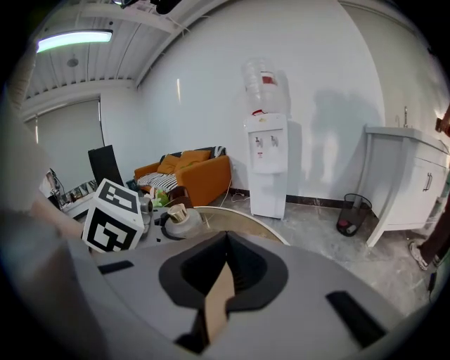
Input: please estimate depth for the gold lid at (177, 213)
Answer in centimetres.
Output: 15.4
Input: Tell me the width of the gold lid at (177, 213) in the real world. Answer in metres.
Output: 0.028
